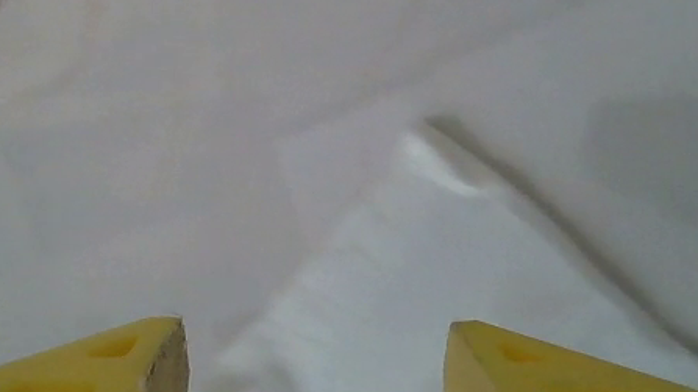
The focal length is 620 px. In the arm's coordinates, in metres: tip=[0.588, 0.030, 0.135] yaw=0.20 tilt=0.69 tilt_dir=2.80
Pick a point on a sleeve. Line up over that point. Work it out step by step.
Sleeve: pixel (436, 269)
Spot straight below the gripper: (533, 199)
Error right in the image: about -0.031 m
Error up in the image: about -0.029 m
Image right, in the arm's axes = (cos(yaw), sin(yaw)) = (cos(0.20), sin(0.20)) = (0.980, 0.199)
Image up, in the arm's axes = (-sin(yaw), cos(yaw)) = (-0.199, 0.980)
Move = error right * image right + error up * image up = -0.031 * (0.980, 0.199) + (-0.029) * (-0.199, 0.980) = (-0.025, -0.035) m
New position = tip + move = (0.588, 0.030) + (-0.025, -0.035) = (0.563, -0.005) m
Length of the move = sqrt((-0.025)^2 + (-0.035)^2) = 0.043 m
Lined up to begin with (within 0.02 m)? 0.043 >= 0.02, so no
